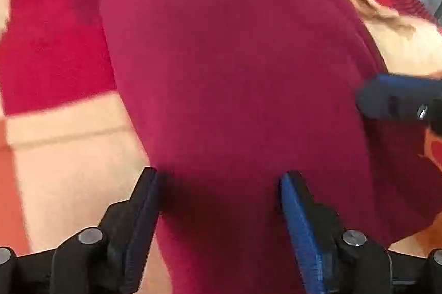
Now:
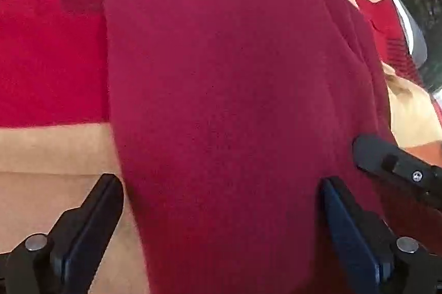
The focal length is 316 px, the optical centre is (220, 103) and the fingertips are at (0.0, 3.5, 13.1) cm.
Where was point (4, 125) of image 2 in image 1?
[51, 107]
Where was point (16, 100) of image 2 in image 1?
[56, 89]
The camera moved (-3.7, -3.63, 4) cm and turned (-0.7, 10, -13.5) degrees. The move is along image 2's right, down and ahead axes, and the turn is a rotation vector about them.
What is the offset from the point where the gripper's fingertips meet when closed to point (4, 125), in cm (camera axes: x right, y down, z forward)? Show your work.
In image 1: (51, 107)
Lens distortion: too large to triangulate
Depth: about 11.5 cm
Right of the camera: about -9.4 cm
Down from the camera: about 1.0 cm
From the fingertips = (right, down, depth) - fingertips = (-9.4, 1.0, 11.5) - (0.0, 3.5, 13.1) = (-9.4, -2.5, -1.6) cm
Between the fingers? no
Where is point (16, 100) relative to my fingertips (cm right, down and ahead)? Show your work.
In image 1: (56, 89)
Lens distortion: too large to triangulate
Depth: about 12.0 cm
Right of the camera: about -9.1 cm
Down from the camera: about -0.1 cm
From the fingertips = (right, down, depth) - fingertips = (-9.1, -0.1, 12.0) - (0.0, 3.5, 13.1) = (-9.1, -3.6, -1.1) cm
Between the fingers? no
